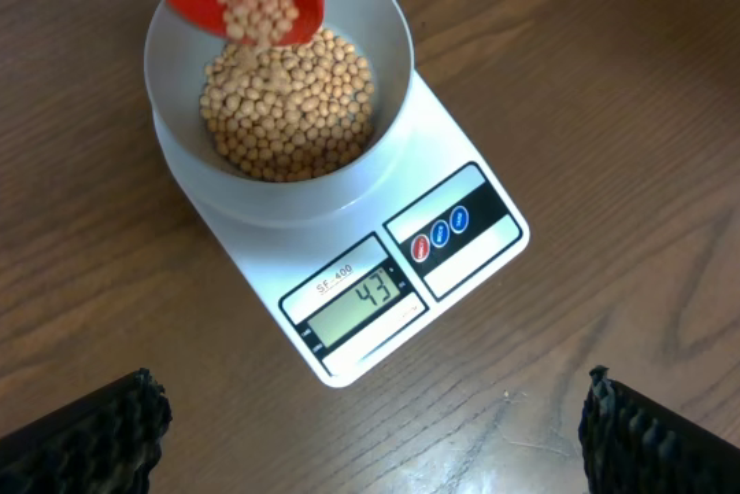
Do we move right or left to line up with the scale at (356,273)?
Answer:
left
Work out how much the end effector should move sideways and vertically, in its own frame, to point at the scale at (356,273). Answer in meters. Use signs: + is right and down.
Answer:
(-0.011, 0.051)
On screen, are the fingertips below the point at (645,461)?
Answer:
no
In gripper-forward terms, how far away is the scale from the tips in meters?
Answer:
0.147
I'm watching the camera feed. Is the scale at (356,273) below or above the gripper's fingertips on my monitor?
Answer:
above
